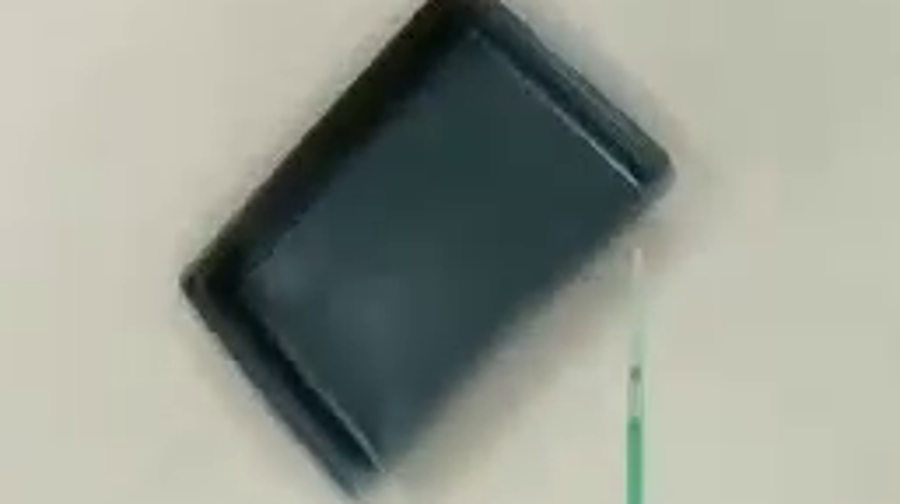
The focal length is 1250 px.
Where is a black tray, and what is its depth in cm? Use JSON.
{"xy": [464, 176], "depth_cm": 53.7}
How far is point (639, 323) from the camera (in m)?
0.51
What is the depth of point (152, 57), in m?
0.60
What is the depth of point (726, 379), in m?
0.50
